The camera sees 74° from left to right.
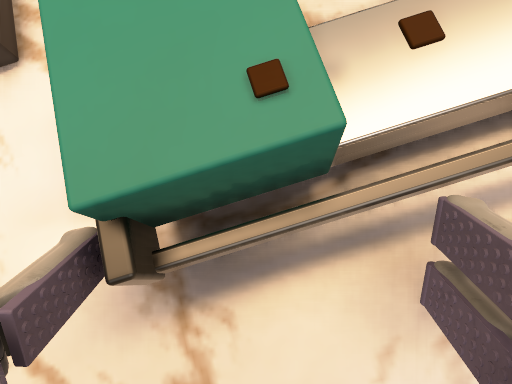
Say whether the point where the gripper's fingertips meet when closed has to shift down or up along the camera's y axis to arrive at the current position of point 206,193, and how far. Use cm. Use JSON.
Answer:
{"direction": "up", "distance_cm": 2.1}

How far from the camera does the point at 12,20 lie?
19.9 centimetres

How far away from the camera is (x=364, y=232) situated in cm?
15.4

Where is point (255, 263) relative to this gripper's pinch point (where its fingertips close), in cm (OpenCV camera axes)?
(-0.4, 1.1, 2.6)

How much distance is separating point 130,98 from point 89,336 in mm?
114

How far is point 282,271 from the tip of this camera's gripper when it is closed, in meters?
0.03

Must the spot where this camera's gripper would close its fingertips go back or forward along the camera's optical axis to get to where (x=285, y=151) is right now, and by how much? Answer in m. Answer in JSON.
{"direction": "back", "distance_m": 0.033}

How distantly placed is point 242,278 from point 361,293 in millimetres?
52

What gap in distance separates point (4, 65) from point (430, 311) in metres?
0.25

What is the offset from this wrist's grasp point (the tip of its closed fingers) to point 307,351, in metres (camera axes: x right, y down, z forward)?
(0.018, 0.045, 0.015)

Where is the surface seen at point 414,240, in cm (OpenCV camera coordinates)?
(7.0, 2.2, 15.1)

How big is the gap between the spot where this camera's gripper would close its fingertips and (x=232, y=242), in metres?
0.02

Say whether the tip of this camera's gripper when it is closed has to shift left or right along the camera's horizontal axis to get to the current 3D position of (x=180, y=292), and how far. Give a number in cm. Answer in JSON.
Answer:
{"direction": "left", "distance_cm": 3.8}

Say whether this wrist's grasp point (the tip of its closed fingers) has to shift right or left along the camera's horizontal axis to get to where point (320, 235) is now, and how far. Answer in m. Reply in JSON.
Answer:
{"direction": "right", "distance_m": 0.026}

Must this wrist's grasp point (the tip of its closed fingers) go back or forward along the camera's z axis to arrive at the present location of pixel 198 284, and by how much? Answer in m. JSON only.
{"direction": "forward", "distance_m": 0.026}

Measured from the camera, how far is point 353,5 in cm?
18.5

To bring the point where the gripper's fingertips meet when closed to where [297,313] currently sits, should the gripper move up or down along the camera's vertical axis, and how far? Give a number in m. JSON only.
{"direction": "down", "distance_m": 0.031}

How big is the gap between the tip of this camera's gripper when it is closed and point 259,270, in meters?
0.03

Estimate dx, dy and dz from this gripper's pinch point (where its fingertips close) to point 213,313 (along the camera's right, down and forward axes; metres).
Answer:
(-0.023, 0.032, 0.022)

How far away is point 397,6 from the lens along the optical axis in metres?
0.15
